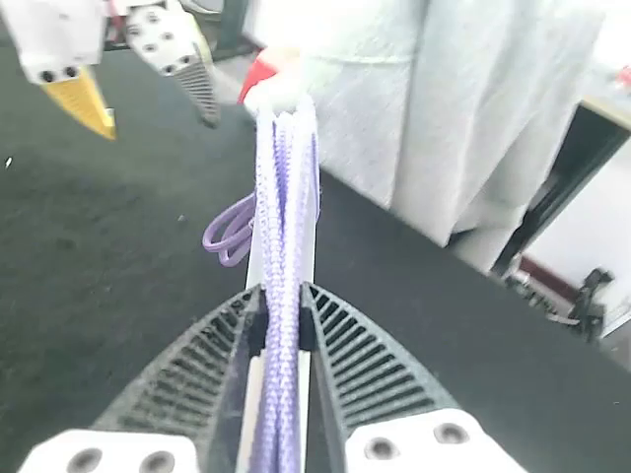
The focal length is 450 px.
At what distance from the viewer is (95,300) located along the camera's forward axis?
1.068 ft

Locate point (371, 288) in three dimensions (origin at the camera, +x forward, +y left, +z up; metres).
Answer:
(0.429, -0.059, -0.055)

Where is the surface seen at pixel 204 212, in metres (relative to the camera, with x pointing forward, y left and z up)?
(0.436, 0.103, 0.019)

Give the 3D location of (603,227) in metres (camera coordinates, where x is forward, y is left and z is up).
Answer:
(1.295, -0.853, 0.013)

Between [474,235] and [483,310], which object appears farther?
[474,235]

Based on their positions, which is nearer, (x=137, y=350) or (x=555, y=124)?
(x=137, y=350)

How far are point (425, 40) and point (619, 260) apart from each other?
1173 mm

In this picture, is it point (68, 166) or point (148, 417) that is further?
point (68, 166)

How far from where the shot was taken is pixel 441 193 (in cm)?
50.3

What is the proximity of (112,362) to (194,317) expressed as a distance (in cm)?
6.5

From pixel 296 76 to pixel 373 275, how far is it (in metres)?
0.241

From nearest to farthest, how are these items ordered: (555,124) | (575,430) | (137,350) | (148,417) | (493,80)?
(148,417), (137,350), (575,430), (493,80), (555,124)

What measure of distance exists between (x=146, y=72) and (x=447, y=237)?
0.460m

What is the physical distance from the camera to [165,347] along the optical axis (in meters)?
0.315

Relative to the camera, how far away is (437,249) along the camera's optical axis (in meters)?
0.516

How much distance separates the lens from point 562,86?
521 mm

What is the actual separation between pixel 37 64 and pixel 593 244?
147.6cm

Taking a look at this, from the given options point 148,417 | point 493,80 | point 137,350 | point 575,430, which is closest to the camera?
point 148,417

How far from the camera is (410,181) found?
19.34 inches

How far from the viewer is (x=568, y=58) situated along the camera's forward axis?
489 millimetres

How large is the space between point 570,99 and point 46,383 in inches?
24.53

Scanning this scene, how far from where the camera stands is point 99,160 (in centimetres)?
44.5

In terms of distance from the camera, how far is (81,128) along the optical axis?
475 millimetres
